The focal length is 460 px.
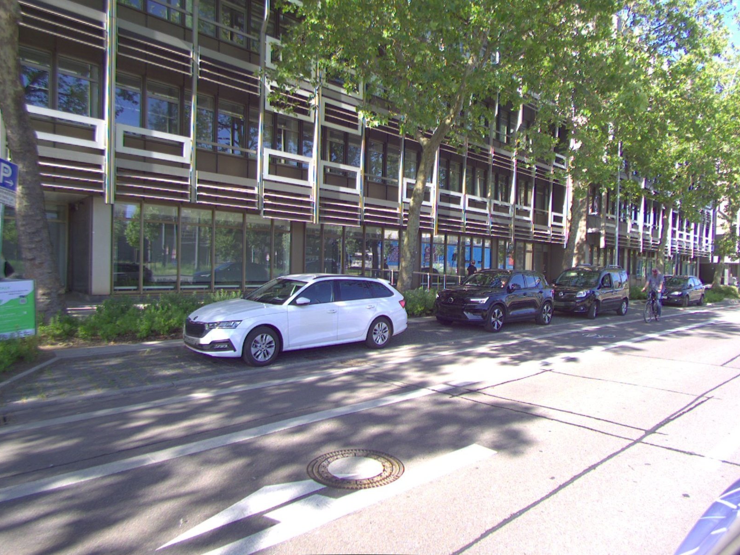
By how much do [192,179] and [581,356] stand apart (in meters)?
12.7

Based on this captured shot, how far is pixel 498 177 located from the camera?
29.3m

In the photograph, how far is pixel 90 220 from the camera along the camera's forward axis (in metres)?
14.1

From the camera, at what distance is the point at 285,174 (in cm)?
1866

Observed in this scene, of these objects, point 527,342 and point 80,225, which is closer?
point 527,342

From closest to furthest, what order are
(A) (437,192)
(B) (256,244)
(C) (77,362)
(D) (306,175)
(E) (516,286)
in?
(C) (77,362), (E) (516,286), (D) (306,175), (A) (437,192), (B) (256,244)

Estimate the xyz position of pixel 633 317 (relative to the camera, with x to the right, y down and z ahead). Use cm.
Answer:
(953, 136, 1678)

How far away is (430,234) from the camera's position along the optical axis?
25981 mm

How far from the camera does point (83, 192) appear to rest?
548 inches

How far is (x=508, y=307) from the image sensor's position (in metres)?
12.4

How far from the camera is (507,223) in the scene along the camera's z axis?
28925 mm

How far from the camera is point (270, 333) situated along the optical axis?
7.67 m

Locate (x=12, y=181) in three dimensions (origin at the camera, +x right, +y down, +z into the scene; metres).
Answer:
(-5.51, -1.42, 6.97)

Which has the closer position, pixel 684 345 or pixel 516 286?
pixel 684 345

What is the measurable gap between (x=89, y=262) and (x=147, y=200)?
267cm

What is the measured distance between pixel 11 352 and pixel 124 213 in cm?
1119

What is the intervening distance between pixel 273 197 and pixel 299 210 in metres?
1.23

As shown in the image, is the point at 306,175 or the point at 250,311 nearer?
the point at 250,311

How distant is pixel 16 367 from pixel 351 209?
47.7ft

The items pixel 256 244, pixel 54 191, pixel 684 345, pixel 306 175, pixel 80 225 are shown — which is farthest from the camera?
pixel 256 244

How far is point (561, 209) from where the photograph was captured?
3386 cm

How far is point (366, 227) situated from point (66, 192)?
1214cm

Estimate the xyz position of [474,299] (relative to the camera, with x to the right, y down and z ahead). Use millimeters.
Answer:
(2707, 545, 11942)
